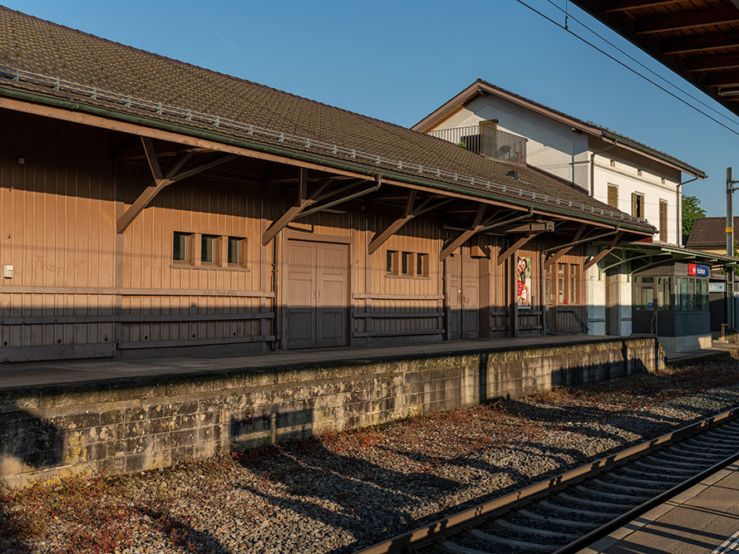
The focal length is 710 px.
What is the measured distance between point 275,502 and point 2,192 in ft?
18.3

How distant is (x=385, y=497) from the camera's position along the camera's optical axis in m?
7.37

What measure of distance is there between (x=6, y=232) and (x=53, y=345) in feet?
5.47

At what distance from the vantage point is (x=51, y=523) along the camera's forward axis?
618cm

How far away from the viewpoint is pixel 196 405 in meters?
8.42

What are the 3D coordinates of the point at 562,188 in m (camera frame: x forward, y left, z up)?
(23.93, -6.44, 2.97)

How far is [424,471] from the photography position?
852 cm

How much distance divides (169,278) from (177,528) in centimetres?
569

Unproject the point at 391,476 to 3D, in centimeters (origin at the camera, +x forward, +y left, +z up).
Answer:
(828, -25, -231)

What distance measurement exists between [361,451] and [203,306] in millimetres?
4004

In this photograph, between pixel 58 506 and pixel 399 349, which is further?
pixel 399 349

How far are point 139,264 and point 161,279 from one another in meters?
0.47

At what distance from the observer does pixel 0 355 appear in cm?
926

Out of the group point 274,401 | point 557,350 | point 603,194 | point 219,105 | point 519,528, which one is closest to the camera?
point 519,528

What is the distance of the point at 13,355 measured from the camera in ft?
30.8

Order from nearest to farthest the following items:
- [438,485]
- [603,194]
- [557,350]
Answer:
[438,485] → [557,350] → [603,194]

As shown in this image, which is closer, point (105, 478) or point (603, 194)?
point (105, 478)

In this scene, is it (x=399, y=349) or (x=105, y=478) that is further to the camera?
(x=399, y=349)

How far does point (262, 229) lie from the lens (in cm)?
1279

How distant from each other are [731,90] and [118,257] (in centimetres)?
824

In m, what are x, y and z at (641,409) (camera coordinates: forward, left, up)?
(13.39, -5.08, -2.47)

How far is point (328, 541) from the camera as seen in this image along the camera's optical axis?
6.02 metres

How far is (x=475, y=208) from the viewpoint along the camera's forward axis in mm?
16638
